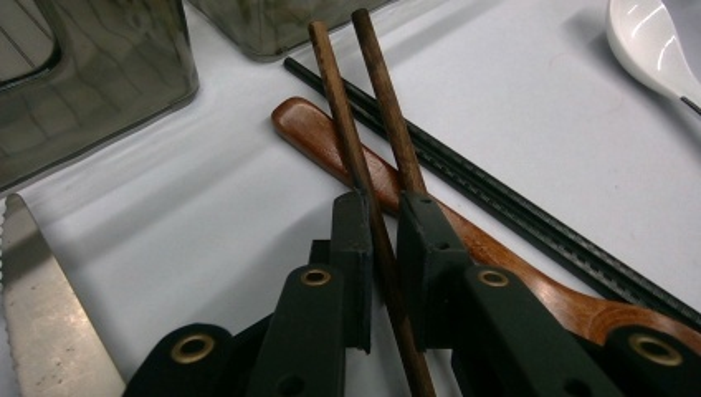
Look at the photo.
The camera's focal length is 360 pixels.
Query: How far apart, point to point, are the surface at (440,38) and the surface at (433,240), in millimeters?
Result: I get 131 mm.
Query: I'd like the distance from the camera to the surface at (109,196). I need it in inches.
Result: Somewhere near 4.3 in.
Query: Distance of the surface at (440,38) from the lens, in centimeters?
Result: I'd estimate 17.2 cm.
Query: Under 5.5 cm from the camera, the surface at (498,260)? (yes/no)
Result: No.
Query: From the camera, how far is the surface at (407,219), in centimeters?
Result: The surface at (407,219) sits about 8.6 cm away.
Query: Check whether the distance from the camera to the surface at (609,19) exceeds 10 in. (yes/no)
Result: No.
